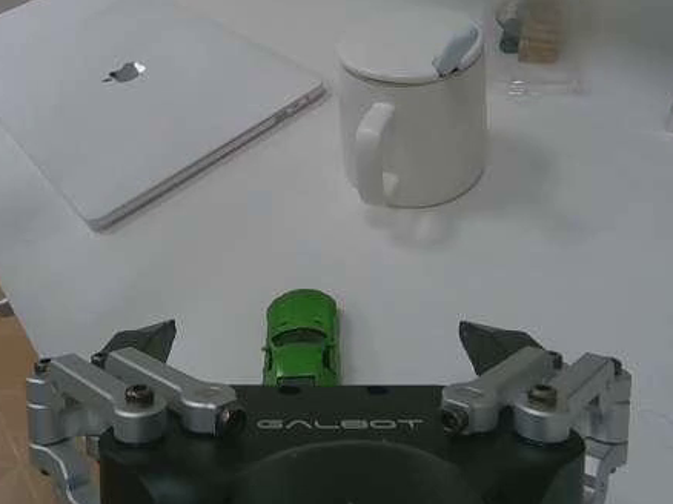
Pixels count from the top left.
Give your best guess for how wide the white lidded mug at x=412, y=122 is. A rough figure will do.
I'd put it at 9cm.

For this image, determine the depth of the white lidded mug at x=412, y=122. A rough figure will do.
Around 34cm.

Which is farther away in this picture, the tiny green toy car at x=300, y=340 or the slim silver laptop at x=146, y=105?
The slim silver laptop is more distant.

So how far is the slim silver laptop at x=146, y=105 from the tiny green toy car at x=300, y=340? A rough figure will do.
Estimated: 27cm.

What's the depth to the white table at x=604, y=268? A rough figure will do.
Looks like 33cm.

